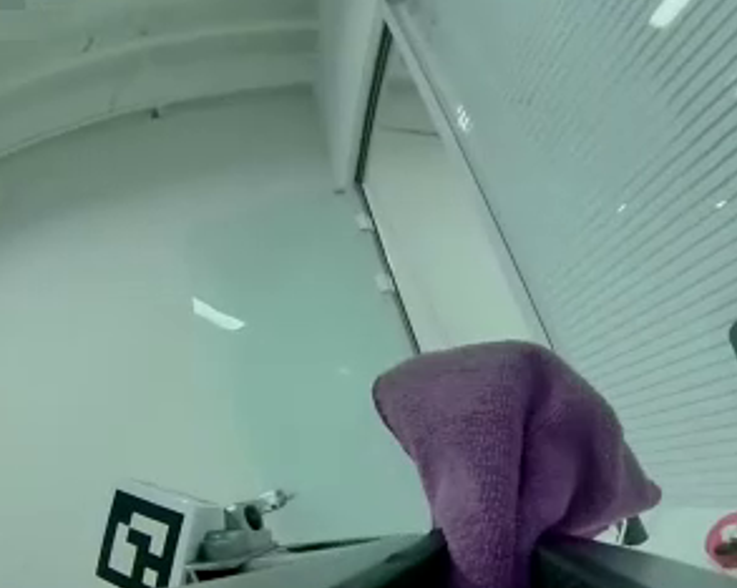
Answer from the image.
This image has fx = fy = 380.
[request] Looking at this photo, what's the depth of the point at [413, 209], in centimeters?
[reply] 199.7 centimeters.
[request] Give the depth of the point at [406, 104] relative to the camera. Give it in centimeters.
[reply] 162.1 centimeters.
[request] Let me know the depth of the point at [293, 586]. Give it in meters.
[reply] 0.067 meters.
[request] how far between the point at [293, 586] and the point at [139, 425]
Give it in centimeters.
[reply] 188.1 centimeters.
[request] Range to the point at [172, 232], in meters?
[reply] 1.973 meters.
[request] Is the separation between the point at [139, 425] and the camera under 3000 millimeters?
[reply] Yes.
